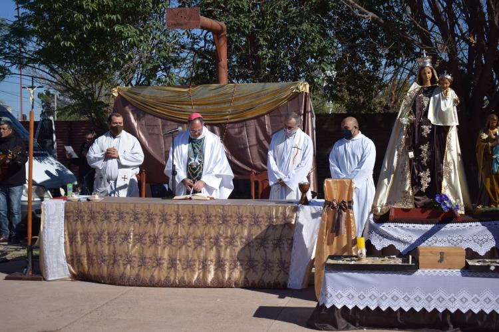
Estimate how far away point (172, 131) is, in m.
7.94
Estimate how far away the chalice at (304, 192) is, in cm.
723.0
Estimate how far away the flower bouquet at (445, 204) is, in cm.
689.1
